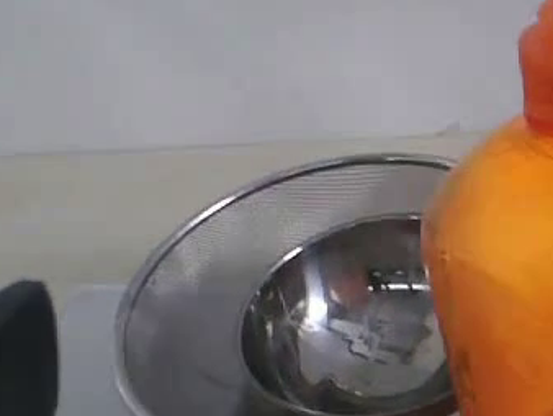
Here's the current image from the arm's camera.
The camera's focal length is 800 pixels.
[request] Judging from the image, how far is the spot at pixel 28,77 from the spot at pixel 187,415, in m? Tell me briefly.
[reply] I'd say 0.454 m.
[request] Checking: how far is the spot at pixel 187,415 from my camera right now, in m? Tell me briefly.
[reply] About 0.418 m.
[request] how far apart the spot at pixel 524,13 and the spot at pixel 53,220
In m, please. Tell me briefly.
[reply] My estimate is 0.424 m.
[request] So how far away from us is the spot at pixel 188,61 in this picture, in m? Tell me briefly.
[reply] Roughly 0.687 m.
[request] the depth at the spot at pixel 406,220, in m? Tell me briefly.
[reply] The spot at pixel 406,220 sits about 0.447 m away.
